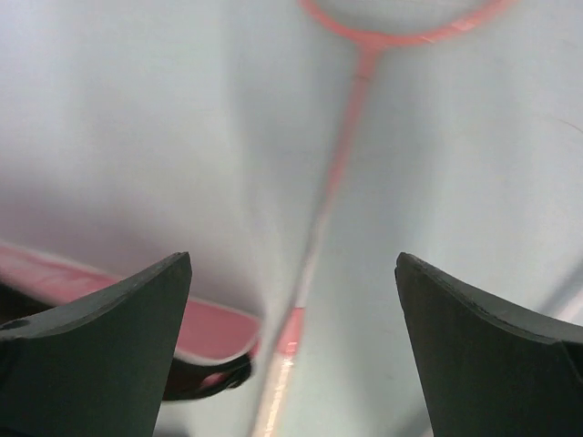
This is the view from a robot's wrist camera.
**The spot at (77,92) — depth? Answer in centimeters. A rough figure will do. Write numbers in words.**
Forty-two centimetres

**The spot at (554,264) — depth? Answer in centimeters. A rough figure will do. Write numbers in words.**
Twenty-four centimetres

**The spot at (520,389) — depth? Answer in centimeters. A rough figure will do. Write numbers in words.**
Seven centimetres

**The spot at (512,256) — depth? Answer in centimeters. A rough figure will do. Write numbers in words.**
Twenty-five centimetres

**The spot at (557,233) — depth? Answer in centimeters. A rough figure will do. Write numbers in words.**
Twenty-four centimetres

